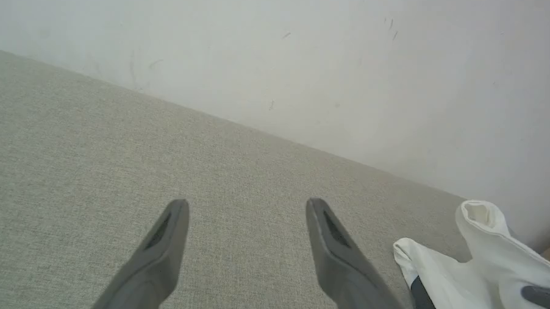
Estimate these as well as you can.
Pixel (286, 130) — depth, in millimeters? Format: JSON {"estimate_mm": 641}
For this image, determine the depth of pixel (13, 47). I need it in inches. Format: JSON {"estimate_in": 19.1}
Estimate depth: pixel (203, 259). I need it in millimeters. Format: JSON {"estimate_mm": 224}
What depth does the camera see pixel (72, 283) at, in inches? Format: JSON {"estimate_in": 6.8}
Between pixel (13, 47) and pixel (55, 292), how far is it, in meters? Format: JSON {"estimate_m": 0.527}
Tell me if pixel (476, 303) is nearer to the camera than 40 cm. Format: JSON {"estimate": true}
